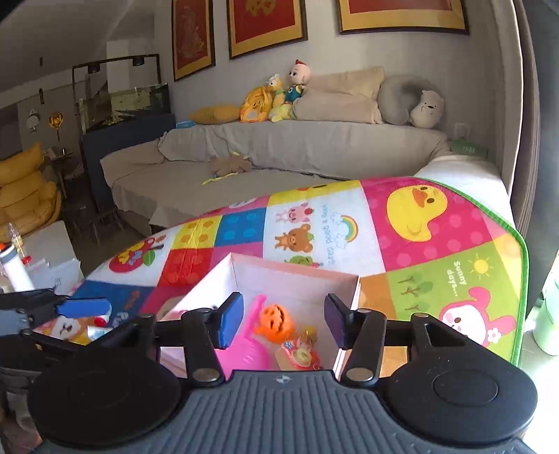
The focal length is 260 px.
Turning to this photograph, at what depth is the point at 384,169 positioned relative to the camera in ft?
3.405

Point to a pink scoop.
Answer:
[257,307]

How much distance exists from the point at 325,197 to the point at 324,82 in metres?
1.015

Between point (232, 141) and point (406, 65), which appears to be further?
point (232, 141)

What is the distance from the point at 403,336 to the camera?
83 mm

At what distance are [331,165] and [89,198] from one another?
2.334 m

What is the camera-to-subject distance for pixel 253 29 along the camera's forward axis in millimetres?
1364

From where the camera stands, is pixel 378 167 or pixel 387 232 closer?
pixel 387 232

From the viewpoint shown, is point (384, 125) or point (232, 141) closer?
point (384, 125)

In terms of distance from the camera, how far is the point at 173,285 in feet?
1.427

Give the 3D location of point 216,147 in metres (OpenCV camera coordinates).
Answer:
(-0.463, -0.620, 1.700)

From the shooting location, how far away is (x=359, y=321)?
3.76 inches

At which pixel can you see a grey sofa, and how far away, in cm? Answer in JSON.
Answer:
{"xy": [296, 150], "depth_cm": 130.3}

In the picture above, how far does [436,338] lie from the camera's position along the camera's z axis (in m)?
0.078

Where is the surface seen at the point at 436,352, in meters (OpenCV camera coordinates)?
(0.046, 0.034, 0.062)

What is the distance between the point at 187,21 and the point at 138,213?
1.862 m

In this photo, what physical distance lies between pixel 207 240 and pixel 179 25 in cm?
259.2

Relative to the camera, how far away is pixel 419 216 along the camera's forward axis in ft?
1.338

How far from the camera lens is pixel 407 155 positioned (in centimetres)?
95.4
